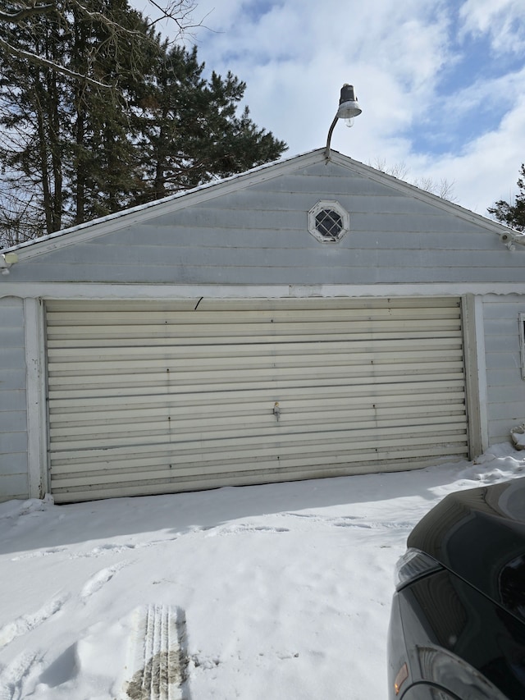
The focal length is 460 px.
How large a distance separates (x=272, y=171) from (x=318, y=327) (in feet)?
6.77

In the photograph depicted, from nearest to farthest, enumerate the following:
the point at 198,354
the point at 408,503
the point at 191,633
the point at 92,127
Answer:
the point at 191,633 → the point at 408,503 → the point at 198,354 → the point at 92,127

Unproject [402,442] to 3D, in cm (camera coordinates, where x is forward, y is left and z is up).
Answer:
(624, -190, -126)

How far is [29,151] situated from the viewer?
11.7 meters

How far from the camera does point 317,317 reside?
6.14 m

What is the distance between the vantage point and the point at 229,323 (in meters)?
5.93

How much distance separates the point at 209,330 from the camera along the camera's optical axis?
588 centimetres

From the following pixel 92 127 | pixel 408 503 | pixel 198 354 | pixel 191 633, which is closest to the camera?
pixel 191 633

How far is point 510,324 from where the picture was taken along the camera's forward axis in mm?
6422

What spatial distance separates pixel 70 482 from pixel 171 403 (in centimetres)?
145

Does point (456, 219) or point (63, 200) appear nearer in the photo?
point (456, 219)

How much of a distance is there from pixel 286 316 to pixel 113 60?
973 centimetres

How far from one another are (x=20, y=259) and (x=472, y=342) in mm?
5774

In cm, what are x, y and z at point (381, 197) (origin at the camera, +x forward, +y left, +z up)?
(608, -158, 202)

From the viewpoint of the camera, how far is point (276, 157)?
1430 centimetres

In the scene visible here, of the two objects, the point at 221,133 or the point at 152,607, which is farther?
the point at 221,133

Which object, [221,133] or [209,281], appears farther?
[221,133]

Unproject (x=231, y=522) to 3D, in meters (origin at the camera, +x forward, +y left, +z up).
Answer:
(4.49, 0.30, -1.68)

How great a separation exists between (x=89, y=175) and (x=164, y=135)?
2754 millimetres

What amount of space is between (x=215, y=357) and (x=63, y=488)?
2334 millimetres

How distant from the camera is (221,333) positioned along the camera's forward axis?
5.90 meters

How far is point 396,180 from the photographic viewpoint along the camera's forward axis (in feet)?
19.9

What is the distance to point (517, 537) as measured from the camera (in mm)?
1285
